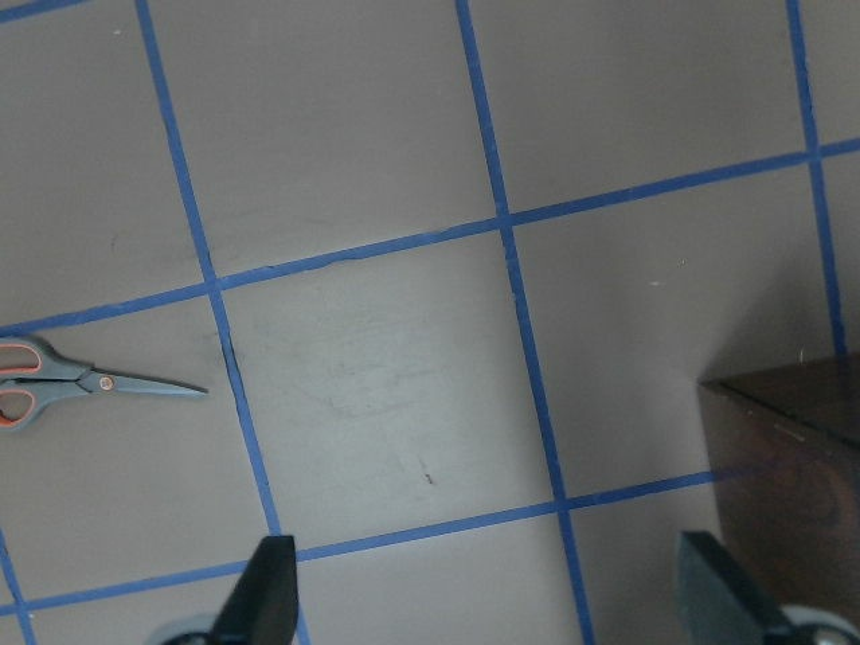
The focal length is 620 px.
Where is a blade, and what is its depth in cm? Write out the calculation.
Location: (97, 382)
Edge pixels: (81, 380), (205, 392)
Apparent size = sqrt((205 - 81)^2 + (392 - 380)^2) = 125 px
True size ≈ 10.4 cm
Distance = focal length * true size / apparent size = 620 * 10.4 / 125 = 51.6 cm
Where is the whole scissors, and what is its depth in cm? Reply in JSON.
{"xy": [36, 376], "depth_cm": 51.2}
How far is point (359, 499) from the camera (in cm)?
52.4
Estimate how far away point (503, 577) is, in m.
0.528
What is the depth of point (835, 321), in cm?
49.1
